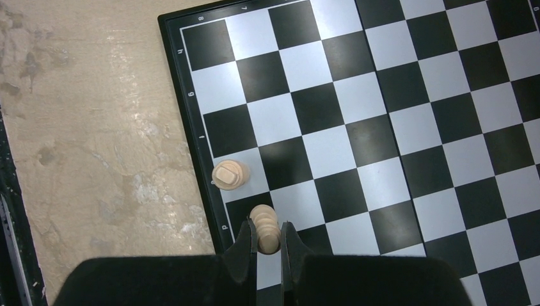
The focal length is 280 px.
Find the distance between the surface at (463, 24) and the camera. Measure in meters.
0.20 meters

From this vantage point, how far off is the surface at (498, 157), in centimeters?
20 centimeters

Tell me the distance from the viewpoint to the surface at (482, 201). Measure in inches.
8 inches

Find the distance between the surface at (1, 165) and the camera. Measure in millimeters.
208 millimeters

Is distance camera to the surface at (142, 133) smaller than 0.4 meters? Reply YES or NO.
YES

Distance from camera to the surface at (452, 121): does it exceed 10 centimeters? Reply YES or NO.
YES

